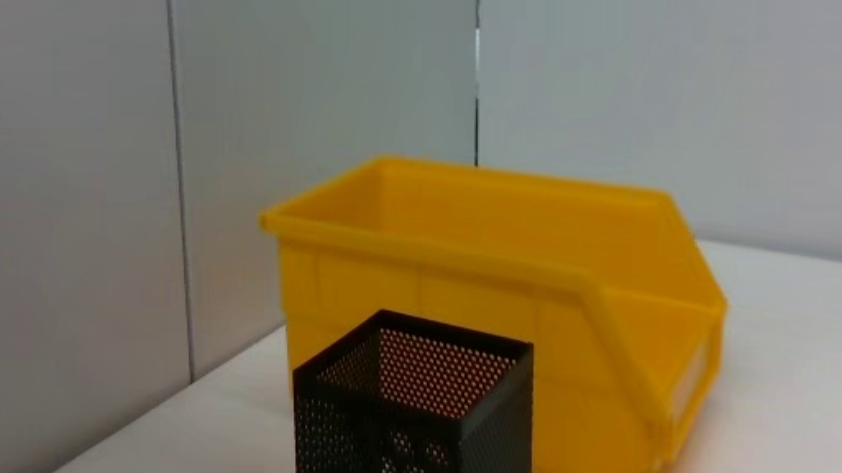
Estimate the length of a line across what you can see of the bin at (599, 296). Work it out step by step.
Physical size ≈ 23.9 cm
Edges: (282, 297), (720, 353)
Size in pixels = √((720 - 282)² + (353 - 297)²) = 442 px
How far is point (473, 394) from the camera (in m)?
0.42
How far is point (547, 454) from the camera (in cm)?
49.2
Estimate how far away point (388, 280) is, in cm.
51.0
